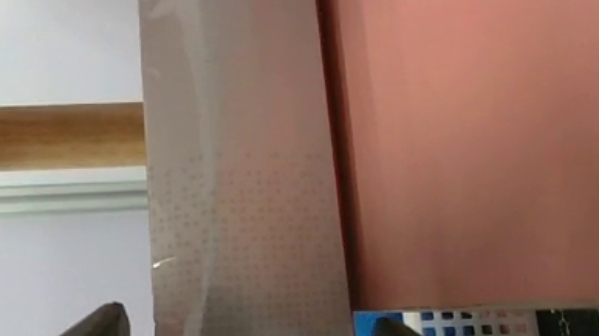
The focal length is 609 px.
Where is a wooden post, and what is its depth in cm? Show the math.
Position in the image: (30, 135)
Edge pixels: (28, 107), (31, 169)
Size in the image = √((31 − 28)² + (169 − 107)²) = 62 px
Actual size ≈ 2.8 cm
Distance = focal length × actual size ÷ size in the image = 609 × 2.8 ÷ 62 = 27.5 cm
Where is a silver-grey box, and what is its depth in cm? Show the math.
Position in the image: (238, 185)
Edge pixels: (149, 160), (331, 152)
Size in the image = √((331 − 149)² + (160 − 152)²) = 182 px
Actual size ≈ 3.8 cm
Distance = focal length × actual size ÷ size in the image = 609 × 3.8 ÷ 182 = 12.7 cm
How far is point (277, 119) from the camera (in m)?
0.128
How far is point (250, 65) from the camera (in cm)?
13.1
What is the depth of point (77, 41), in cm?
41.8
